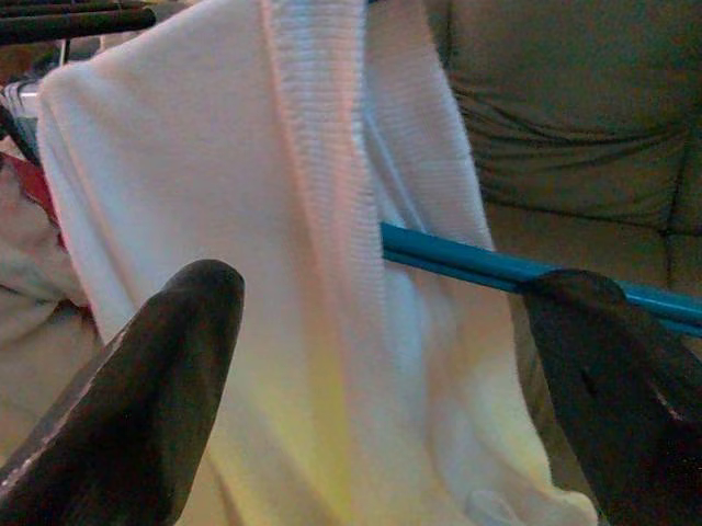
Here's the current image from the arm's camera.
the spot at pixel (171, 350) or the spot at pixel (518, 278) in front: the spot at pixel (171, 350)
est. distance the spot at pixel (448, 223) to the white cloth @ (274, 220): 45mm
distance from the spot at pixel (487, 336) to the spot at pixel (382, 210): 48mm
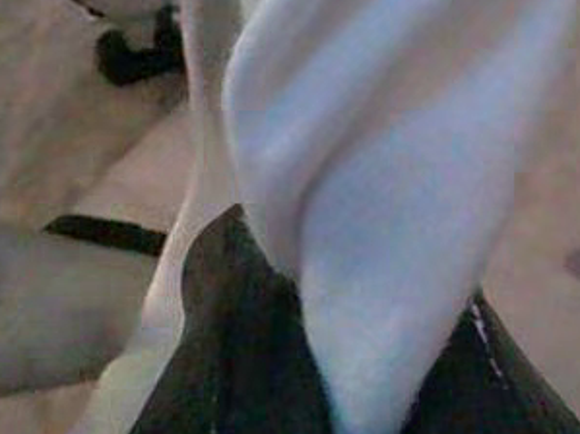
the spot at pixel (101, 4) or the twisted cloth @ (390, 86) in front: the twisted cloth @ (390, 86)
est. distance the twisted cloth @ (390, 86) to the spot at pixel (330, 223): 12mm
distance from the spot at pixel (412, 202) to the spot at pixel (390, 123): 6mm
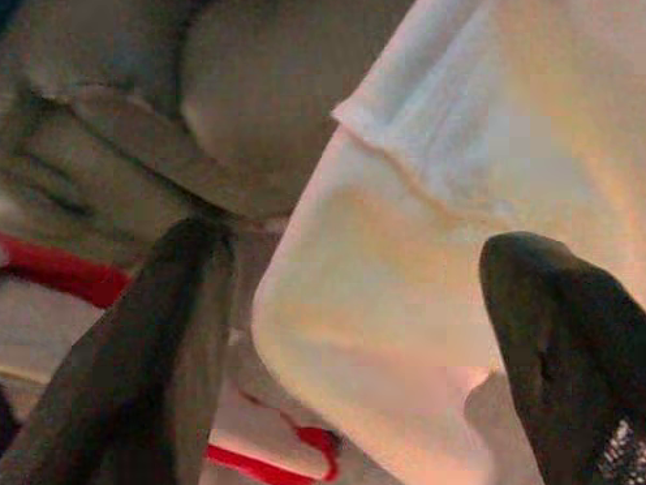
est. distance the spot at pixel (546, 17) to the white garment @ (490, 168): 33mm
distance from the spot at pixel (296, 241) to the spot at pixel (546, 312): 60mm
